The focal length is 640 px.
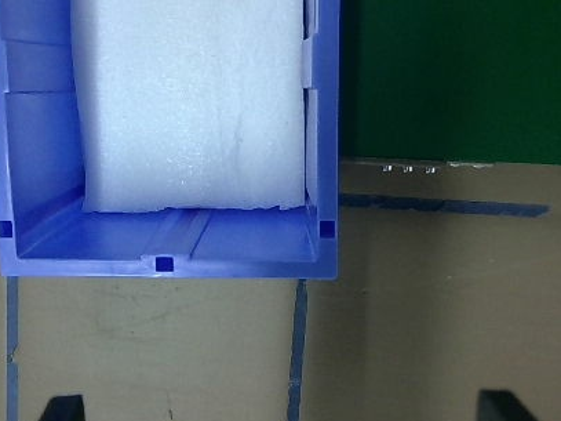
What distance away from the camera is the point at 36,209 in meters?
0.401

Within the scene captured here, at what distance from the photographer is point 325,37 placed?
1.162ft

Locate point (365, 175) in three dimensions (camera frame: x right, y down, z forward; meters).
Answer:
(0.066, -0.027, 0.504)

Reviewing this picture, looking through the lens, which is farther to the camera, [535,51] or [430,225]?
[430,225]

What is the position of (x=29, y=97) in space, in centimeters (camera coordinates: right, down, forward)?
(-15.7, -7.1, 38.6)

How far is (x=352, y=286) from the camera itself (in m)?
0.523

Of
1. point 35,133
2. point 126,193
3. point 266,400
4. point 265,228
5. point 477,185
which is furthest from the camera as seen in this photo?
point 266,400

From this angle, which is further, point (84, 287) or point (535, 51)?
point (84, 287)

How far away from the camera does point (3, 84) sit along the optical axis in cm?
35.5

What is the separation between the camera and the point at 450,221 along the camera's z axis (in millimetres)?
513

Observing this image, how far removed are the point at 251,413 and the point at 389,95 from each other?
29.1 cm

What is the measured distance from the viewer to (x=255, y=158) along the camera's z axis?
46.8 centimetres

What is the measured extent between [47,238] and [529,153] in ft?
1.048

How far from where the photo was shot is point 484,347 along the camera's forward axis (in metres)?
0.534

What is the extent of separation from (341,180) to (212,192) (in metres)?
0.103

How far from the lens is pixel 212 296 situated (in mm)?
524

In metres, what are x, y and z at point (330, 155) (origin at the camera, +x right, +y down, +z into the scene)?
(0.028, -0.031, 0.365)

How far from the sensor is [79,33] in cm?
44.8

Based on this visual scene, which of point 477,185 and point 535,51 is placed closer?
point 535,51

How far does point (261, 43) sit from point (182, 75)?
6.1 cm

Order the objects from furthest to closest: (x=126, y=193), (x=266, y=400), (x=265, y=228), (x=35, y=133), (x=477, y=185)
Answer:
(x=266, y=400), (x=477, y=185), (x=126, y=193), (x=265, y=228), (x=35, y=133)

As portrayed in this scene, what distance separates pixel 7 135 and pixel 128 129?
0.112 metres

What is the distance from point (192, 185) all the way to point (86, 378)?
0.659 feet
